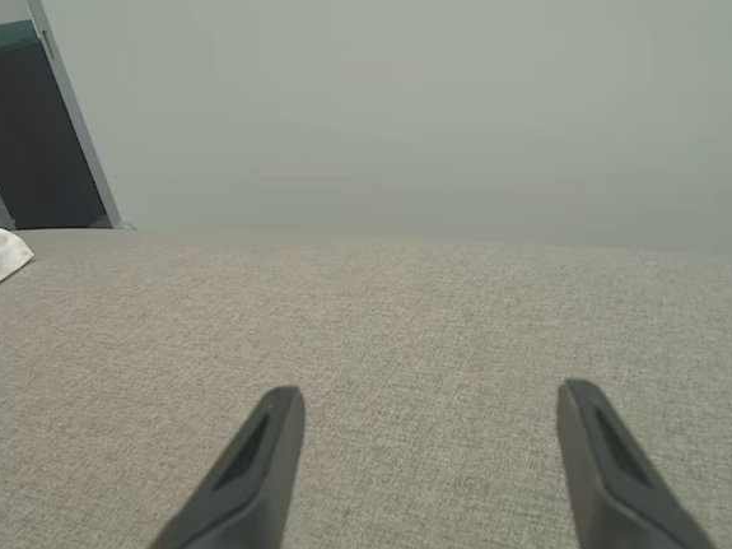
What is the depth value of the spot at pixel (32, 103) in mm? 1641 millimeters
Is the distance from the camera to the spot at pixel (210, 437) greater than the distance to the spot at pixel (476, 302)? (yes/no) no
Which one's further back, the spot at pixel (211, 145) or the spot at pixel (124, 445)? the spot at pixel (211, 145)
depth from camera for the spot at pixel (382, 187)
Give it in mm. 758 millimeters
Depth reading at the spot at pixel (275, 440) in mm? 91 millimeters
